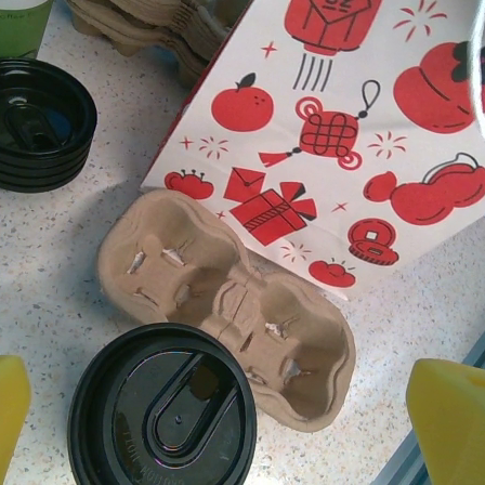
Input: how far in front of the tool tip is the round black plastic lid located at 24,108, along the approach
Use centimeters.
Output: 23.2 cm
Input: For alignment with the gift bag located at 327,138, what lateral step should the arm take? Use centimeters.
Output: 7.0 cm right
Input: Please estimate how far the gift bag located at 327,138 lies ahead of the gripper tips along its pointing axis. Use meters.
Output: 0.201 m
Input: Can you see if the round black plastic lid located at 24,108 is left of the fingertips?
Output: Yes
